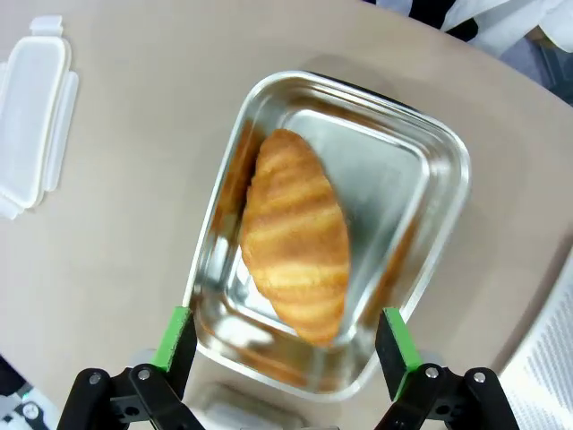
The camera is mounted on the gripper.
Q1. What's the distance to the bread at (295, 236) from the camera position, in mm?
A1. 183 mm

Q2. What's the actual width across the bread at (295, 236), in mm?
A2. 68 mm

